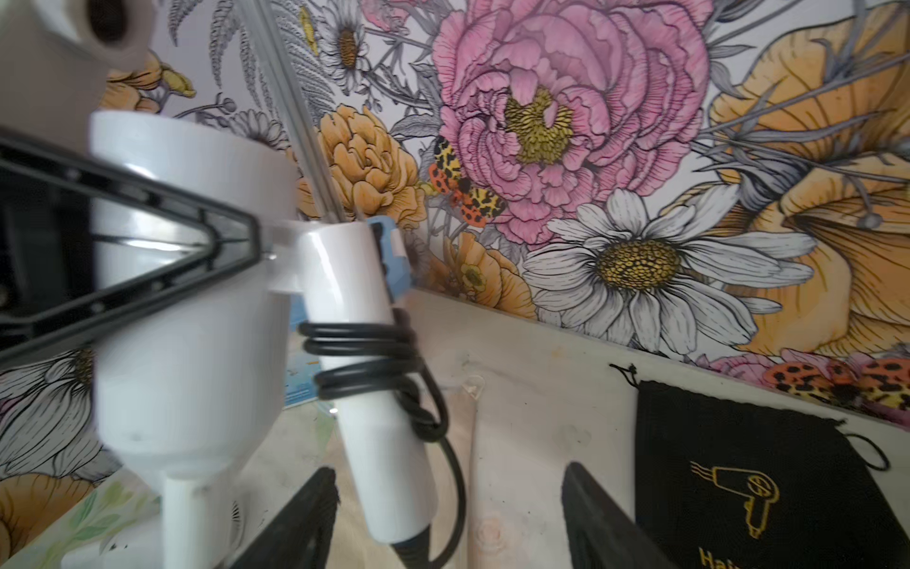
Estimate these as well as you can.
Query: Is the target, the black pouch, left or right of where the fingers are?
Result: Right.
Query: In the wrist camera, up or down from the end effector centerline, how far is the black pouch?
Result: Down: 22.3 cm.
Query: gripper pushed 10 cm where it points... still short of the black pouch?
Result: Yes.
